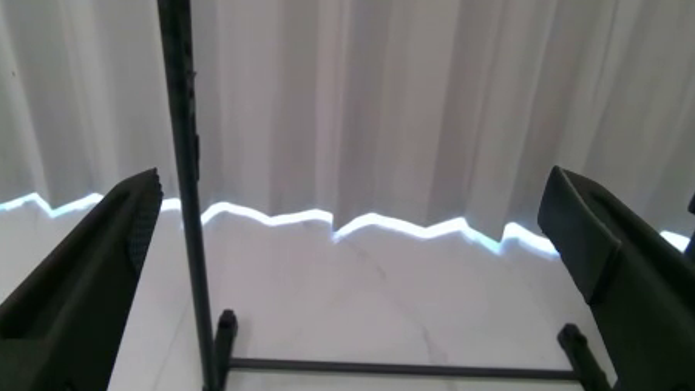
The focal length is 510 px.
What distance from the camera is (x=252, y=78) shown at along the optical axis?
1.179m

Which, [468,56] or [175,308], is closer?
[175,308]

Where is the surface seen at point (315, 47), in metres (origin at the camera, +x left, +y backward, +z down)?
(0.074, -1.150, -0.341)

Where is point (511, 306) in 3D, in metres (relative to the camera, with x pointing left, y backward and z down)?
(-0.372, -1.160, 0.254)

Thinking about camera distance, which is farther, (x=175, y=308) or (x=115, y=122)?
(x=115, y=122)

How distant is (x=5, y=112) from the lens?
4.026ft

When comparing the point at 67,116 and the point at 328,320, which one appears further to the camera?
the point at 67,116

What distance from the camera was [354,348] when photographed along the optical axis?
100.9 centimetres

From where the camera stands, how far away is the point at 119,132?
1.246 meters

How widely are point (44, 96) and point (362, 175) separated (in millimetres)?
835

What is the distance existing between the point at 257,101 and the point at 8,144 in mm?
694

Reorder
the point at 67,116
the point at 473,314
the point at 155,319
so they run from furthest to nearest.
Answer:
the point at 67,116
the point at 473,314
the point at 155,319

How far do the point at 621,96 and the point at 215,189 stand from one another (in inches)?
40.63

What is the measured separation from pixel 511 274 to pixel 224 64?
2.848ft

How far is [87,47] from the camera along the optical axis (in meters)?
1.146

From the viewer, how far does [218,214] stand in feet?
4.457

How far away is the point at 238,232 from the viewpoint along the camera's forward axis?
130.2cm

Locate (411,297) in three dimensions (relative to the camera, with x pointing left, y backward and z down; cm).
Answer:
(-14.5, -115.7, 23.5)

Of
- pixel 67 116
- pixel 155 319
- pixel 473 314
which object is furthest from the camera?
pixel 67 116

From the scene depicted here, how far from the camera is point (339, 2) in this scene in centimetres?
109.8

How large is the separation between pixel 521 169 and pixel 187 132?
0.960 m

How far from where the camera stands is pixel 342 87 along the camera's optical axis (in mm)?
1179

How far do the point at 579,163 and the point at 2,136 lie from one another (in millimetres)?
1479
